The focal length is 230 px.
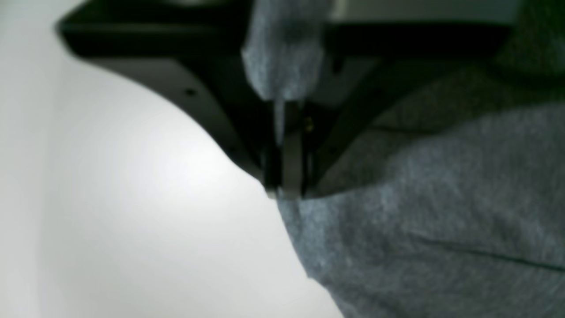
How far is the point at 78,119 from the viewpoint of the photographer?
16.1 centimetres

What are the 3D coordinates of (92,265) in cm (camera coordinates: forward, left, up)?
(15.9, 12.6, -7.0)

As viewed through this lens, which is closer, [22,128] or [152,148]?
[152,148]

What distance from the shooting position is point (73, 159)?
163 mm

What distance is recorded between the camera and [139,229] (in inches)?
5.80

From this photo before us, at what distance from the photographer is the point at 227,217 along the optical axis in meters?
0.13

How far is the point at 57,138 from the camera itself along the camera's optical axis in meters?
0.17

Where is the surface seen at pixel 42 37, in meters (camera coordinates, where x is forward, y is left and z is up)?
(0.173, 0.179, 0.091)

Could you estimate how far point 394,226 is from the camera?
0.342 ft

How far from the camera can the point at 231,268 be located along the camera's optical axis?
0.427 feet

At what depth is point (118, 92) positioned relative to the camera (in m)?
0.15

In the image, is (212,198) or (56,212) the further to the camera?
(56,212)

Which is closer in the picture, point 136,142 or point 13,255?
point 136,142

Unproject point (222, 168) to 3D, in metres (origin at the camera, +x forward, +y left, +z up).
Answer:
(0.131, 0.033, -0.005)

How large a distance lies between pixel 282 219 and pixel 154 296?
9.6 cm

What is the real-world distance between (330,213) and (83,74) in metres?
0.18

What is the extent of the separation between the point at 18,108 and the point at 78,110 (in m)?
0.07

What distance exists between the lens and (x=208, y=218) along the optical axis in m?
0.13

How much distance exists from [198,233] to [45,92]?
0.16 metres

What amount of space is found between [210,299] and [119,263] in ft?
0.22

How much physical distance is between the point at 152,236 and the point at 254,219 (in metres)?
0.07
